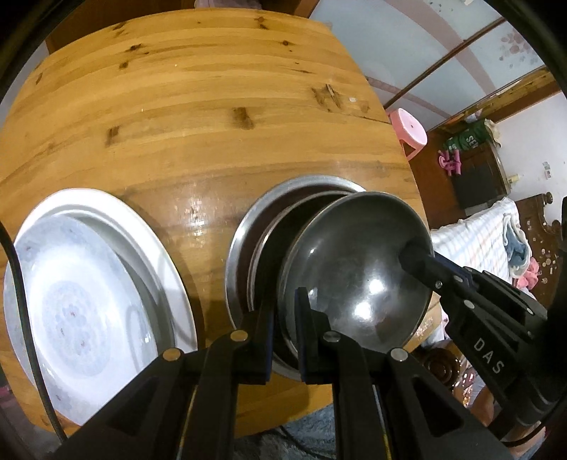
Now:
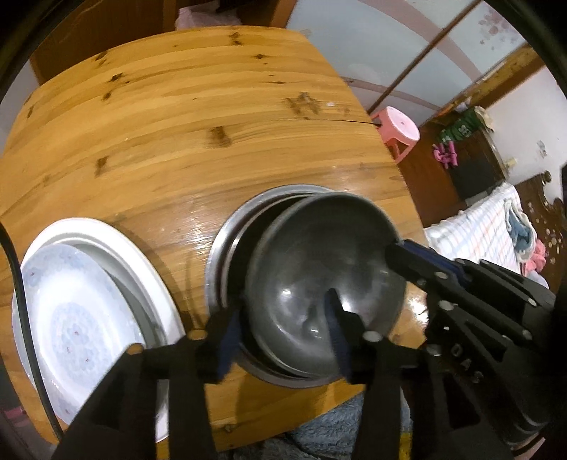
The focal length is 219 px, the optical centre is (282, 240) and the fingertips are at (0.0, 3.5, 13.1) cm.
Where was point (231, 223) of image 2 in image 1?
[256, 209]
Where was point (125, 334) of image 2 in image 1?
[128, 318]
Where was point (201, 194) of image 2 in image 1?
[219, 174]
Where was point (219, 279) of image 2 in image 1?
[244, 268]
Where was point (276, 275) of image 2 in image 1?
[306, 270]
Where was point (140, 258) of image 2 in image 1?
[150, 237]
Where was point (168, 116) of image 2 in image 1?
[188, 91]
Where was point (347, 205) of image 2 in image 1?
[383, 205]
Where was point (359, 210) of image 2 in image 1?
[394, 211]
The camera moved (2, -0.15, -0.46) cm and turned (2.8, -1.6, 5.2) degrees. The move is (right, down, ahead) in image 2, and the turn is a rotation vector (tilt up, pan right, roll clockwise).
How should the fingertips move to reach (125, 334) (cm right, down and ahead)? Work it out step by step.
Same point in image 1: (128, 318)
Lens distortion: too large to triangulate
Depth ≈ 13.5 cm
Right of the camera ≈ -13.1 cm
Down from the camera ≈ 7.9 cm
Offset = (right, down, depth) - fingertips = (-13.1, 7.9, 13.5) - (0.0, 3.5, 13.1) = (-13.1, 4.4, 0.4) cm
Is that point where the fingertips would close? no
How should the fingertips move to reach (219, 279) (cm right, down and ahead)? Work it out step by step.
Same point in image 1: (244, 268)
Lens distortion: small
With the camera's turn undone = (244, 268) rotated by (-2.8, 1.6, -5.2) degrees = (253, 282)
Parallax in x = 253 - 219 = 34 px
Pixels from centre = 253 - 282 = -29 px
Depth = (focal length · move right - pixels from centre · move ahead) / parallax = (219 · 2 - (-29) · (-0.46)) / 34 = (438 - 13.34) / 34 = 424.66 / 34 = 12.5 cm
Right of the camera = (x - centre x) · depth / focal length = (219 - 282) · 12.5 / 219 = -3.6 cm
Down from the camera = (y - centre y) · depth / focal length = (279 - 240) · 12.5 / 219 = 2.2 cm
Offset = (right, down, depth) - fingertips = (-3.6, 2.2, 12.5) - (0.0, 3.5, 13.1) = (-3.6, -1.3, -0.6) cm
Is that point where the fingertips would close? maybe
